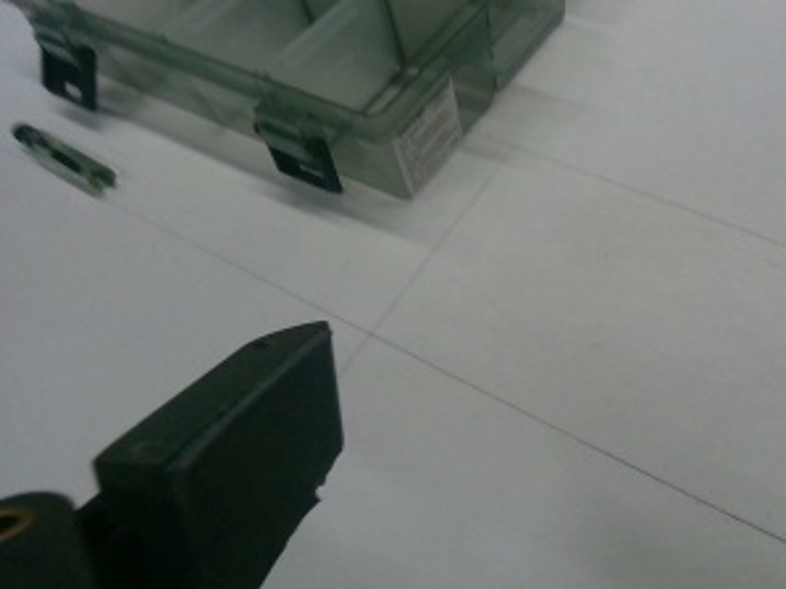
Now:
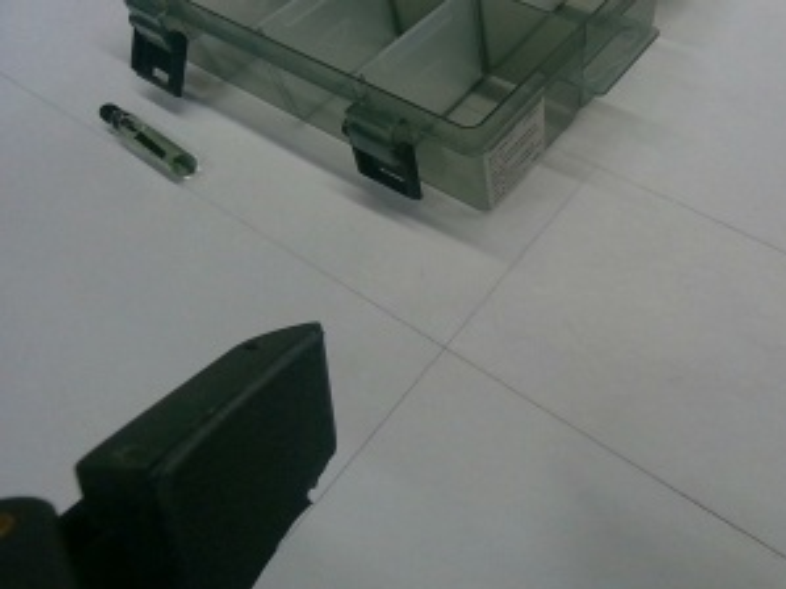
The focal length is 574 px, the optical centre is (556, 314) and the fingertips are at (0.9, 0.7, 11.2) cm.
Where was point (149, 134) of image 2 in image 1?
[65, 151]
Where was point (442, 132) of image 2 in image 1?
[353, 124]
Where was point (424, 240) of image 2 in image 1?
[347, 233]
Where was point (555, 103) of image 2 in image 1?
[467, 87]
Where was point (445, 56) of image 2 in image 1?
[356, 50]
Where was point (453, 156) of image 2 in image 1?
[365, 146]
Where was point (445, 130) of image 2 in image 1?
[351, 120]
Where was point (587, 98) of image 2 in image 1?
[502, 82]
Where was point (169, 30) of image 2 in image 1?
[75, 44]
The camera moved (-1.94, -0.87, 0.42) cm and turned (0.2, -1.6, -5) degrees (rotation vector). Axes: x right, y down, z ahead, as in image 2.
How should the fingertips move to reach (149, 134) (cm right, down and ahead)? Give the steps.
Same point in image 1: (65, 151)
Lens distortion: small
Without the rotation = (65, 151) rotated by (-0.2, 1.6, 5) degrees = (108, 116)
Parallax in x = 108 − 149 = -41 px
Pixels from centre = 108 − 556 = -448 px
Depth = (focal length × move right − pixels from centre × move ahead) / parallax = (574 × (-1.94) − (-448) × 0.42) / (-41) = (-1113.56 − (-188.16)) / (-41) = -925.4 / (-41) = 22.6 cm
Right of the camera ≈ -16.2 cm
Down from the camera ≈ -7.2 cm
From the fingertips = (right, down, depth) − fingertips = (-16.2, -7.2, 22.6) − (0.9, 0.7, 11.2) = (-17.1, -7.9, 11.4) cm
Would closing now pinch that exact spot? no
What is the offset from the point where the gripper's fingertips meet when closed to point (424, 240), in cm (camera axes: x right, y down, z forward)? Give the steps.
Same point in image 1: (347, 233)
Lens distortion: small
Without the rotation = (347, 233) rotated by (-0.2, 1.6, 5) degrees = (373, 219)
Parallax in x = 373 − 424 = -51 px
Pixels from centre = 373 − 556 = -183 px
Depth = (focal length × move right − pixels from centre × move ahead) / parallax = (574 × (-1.94) − (-183) × 0.42) / (-51) = (-1113.56 − (-76.86)) / (-51) = -1036.7 / (-51) = 20.3 cm
Right of the camera = (x − centre x) × depth / focal length = (424 − 556) × 20.3 / 574 = -4.7 cm
Down from the camera = (y − centre y) × depth / focal length = (240 − 314) × 20.3 / 574 = -2.6 cm
From the fingertips = (right, down, depth) − fingertips = (-4.7, -2.6, 20.3) − (0.9, 0.7, 11.2) = (-5.6, -3.3, 9.1) cm
Would closing now pinch that exact spot? no
